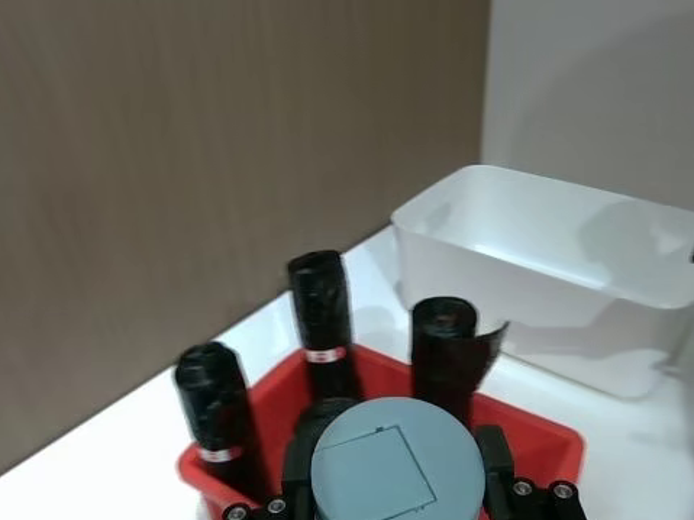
How far is the spot at (499, 254) from me, looking through this camera (cm)? Number only.
Answer:
73.3
Depth estimate for the spot at (81, 467), please. Give it in cm. Number only.
Answer:
49.8
Compare the depth of the spot at (197, 452) and the spot at (383, 184). Which is farther?
Answer:
spot at (383, 184)
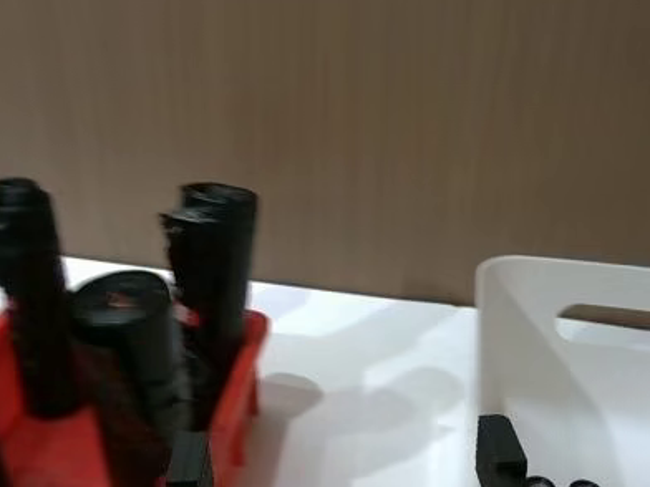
How far is the spot at (315, 310) from me, looking through this camera (cm)? Number only.
Answer:
57.4
Depth estimate for the spot at (493, 360), please. Give it in cm. Number only.
Answer:
43.5
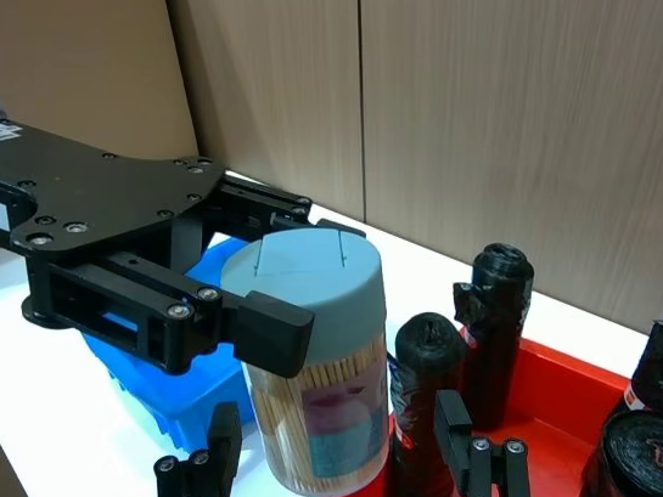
How far is the spot at (29, 410) from me, looking through this camera (cm)? Number only.
Answer:
44.0
Depth estimate for the spot at (657, 15), please. Give it in cm. Number only.
Answer:
37.5
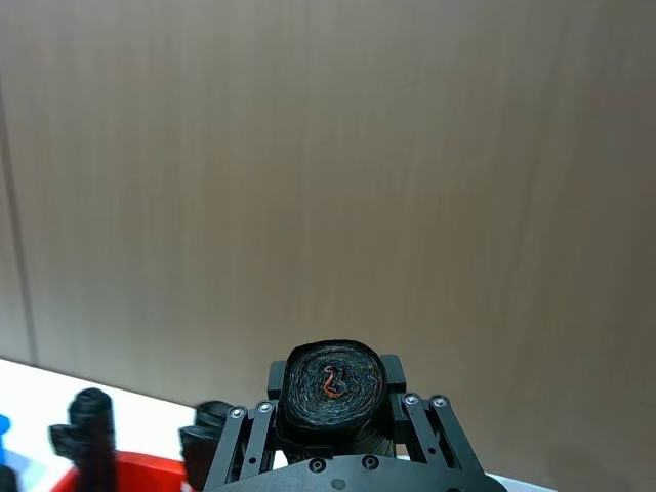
How far is the spot at (150, 177) from me, looking through this camera (cm)? Number only.
Answer:
52.1
Depth estimate for the spot at (268, 66), please. Give it in cm. Number only.
Answer:
44.6
